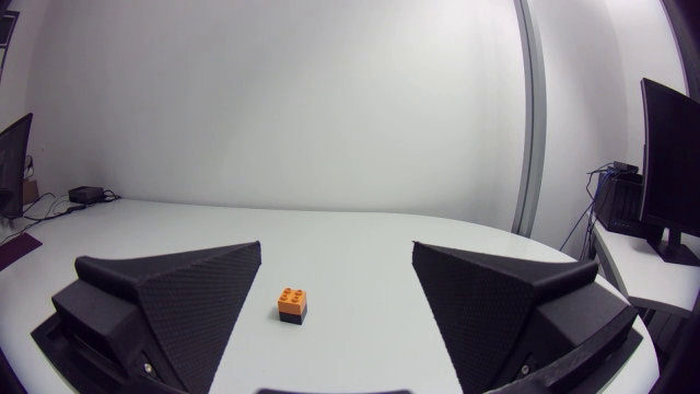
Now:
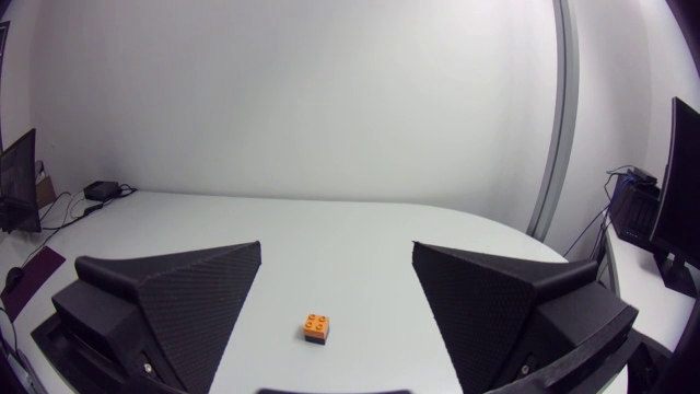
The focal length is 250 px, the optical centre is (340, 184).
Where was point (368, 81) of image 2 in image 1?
[349, 93]
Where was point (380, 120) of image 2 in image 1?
[360, 130]
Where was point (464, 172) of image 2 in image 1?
[444, 180]
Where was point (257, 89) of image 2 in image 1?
[247, 99]
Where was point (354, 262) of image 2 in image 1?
[336, 254]
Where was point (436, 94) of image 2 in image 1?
[413, 105]
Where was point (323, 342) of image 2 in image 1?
[301, 318]
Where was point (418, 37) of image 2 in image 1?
[395, 54]
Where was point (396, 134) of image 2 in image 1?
[376, 143]
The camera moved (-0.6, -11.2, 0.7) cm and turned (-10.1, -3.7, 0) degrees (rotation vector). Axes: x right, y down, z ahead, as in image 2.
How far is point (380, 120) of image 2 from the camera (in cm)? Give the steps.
In image 1: (360, 130)
Lens distortion: small
Without the rotation = (360, 130) rotated by (10.1, 3.7, 0) degrees = (378, 81)
Parallax in y = 81 − 120 = -39 px
Pixels from centre = 81 − 184 = -103 px
Depth = (focal length × move down − pixels from centre × move ahead) / parallax = (250 × (-11.2) − (-103) × 0.7) / (-39) = (-2800 − (-72.1)) / (-39) = -2727.9 / (-39) = 69.9 cm
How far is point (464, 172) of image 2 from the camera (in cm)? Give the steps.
In image 1: (444, 180)
Lens distortion: too large to triangulate
Estimated depth ≈ 75.5 cm
